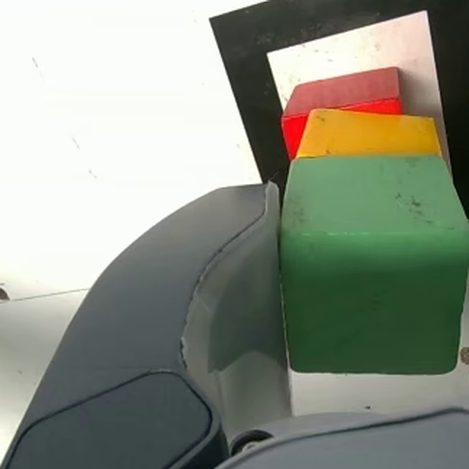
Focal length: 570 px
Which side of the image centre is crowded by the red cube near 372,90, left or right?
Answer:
right
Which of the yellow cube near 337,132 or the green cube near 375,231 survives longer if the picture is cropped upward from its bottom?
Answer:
the yellow cube
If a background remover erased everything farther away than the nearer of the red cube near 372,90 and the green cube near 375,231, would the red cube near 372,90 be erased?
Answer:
yes
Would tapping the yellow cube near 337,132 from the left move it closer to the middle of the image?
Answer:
no
